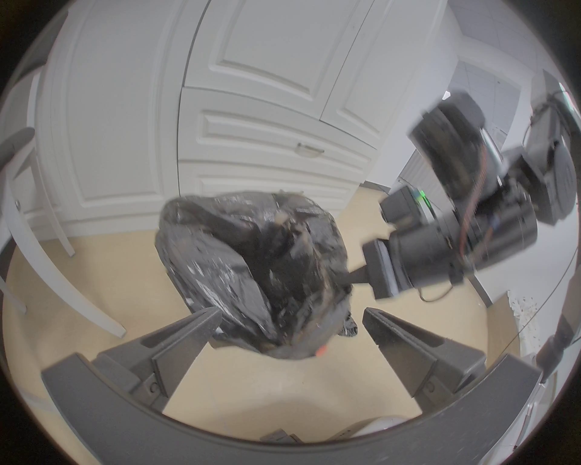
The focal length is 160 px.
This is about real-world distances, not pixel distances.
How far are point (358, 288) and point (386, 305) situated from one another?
0.15 metres

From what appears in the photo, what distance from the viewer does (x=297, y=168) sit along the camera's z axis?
0.53 meters

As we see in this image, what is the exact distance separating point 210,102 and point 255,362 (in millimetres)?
628

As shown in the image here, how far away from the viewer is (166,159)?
0.33 m

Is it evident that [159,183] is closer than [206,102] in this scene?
No

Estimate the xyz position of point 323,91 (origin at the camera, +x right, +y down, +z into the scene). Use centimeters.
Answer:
(9.8, -42.3, 36.4)

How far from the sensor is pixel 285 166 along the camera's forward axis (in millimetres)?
508

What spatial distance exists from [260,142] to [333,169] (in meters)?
0.32

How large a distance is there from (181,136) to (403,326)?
49.7 cm

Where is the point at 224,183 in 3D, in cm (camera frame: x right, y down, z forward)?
(-20.8, -15.9, 46.3)

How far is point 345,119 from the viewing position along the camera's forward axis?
1.517 feet

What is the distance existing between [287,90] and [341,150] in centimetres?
30.1

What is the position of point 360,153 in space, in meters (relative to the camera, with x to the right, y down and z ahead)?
(0.301, -0.342, 0.591)

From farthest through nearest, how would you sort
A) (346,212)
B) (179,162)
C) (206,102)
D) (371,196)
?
1. (371,196)
2. (346,212)
3. (179,162)
4. (206,102)

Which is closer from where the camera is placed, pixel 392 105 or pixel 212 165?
pixel 212 165

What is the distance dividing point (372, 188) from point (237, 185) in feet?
6.39

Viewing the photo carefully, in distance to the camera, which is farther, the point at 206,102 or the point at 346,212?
the point at 346,212

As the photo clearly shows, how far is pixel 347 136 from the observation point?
0.50 meters

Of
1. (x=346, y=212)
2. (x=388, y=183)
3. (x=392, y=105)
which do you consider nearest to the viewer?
(x=392, y=105)

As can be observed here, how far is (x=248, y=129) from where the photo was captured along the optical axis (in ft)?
1.21

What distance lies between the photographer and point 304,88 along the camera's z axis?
0.34 m

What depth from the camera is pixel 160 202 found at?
39.9 cm

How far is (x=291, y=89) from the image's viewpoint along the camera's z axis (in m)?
0.33
